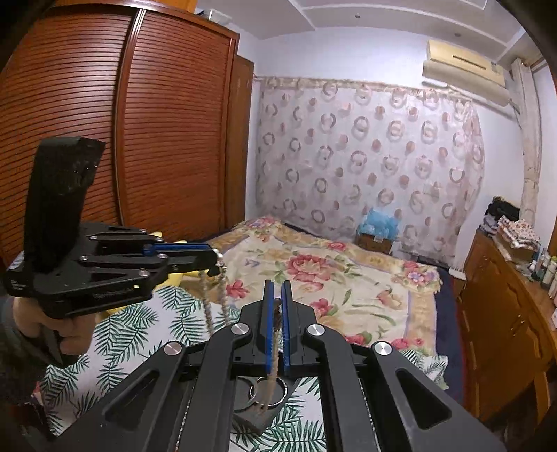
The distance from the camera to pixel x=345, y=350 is 0.07 m.
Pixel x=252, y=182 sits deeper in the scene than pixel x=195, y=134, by 1.35 m.
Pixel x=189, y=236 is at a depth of 1.24 m.
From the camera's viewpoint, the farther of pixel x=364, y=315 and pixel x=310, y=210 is pixel x=310, y=210.
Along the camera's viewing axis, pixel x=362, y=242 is 1.76 m out.
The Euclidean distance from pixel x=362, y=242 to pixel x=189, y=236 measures 1.38 m.
